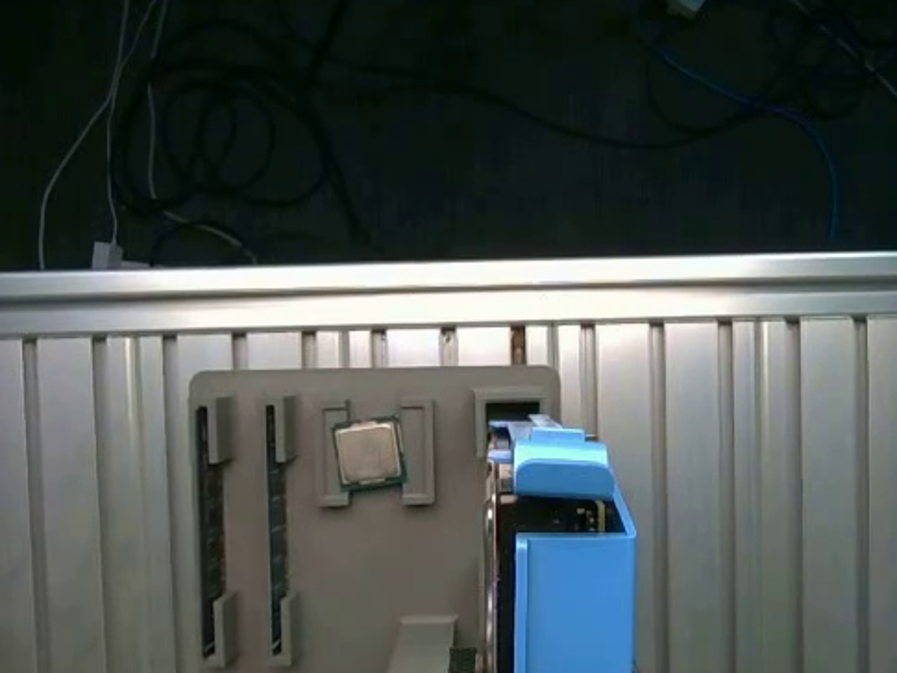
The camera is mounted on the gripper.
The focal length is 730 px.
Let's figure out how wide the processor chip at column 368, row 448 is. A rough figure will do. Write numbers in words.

Three centimetres

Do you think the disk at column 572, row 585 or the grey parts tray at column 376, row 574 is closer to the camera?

The disk

